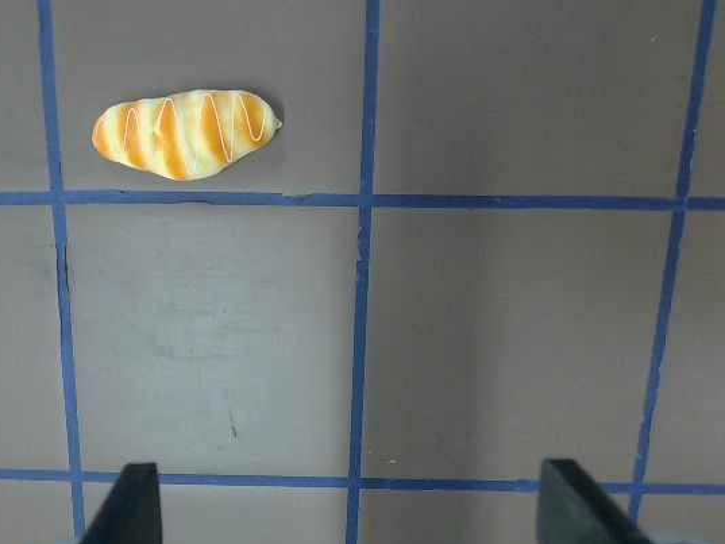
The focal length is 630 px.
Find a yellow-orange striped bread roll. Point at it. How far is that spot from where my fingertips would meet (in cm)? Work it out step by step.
Where the fingertips would meet: pixel (349, 475), depth ≈ 15.9 cm
Yellow-orange striped bread roll: pixel (186, 135), depth ≈ 44.4 cm
Ahead = object depth − fingertip depth = 44.4 − 15.9 = 28.5 cm
Right of the fingertips ≈ -9.4 cm
Down from the fingertips ≈ -16.9 cm
Straight-line distance = √(ahead² + right² + down²) = √(28.5² + (-9.4)² + (-16.9)²) = 34.4 cm
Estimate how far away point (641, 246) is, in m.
0.489
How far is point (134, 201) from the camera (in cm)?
49.2
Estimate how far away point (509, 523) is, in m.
0.548
